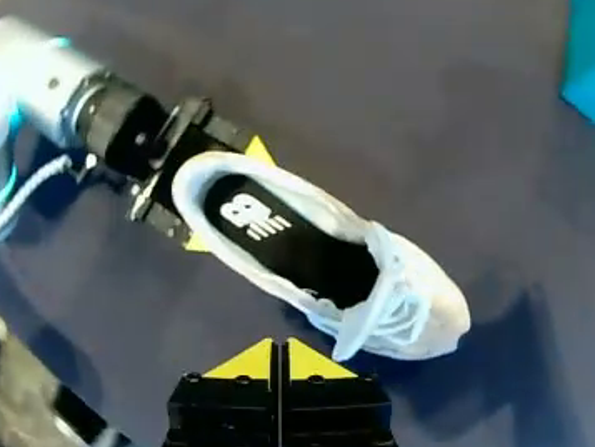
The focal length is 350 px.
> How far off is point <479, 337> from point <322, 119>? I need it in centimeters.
About 28.9 centimeters.
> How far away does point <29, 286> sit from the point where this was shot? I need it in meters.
Approximately 0.373 meters.
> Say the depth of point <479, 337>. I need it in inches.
13.0 inches, roughly.
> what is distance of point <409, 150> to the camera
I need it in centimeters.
Close to 34.4 centimeters.
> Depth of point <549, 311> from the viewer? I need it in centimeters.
It's roughly 32.4 centimeters from the lens.
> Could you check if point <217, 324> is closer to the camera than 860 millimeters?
yep
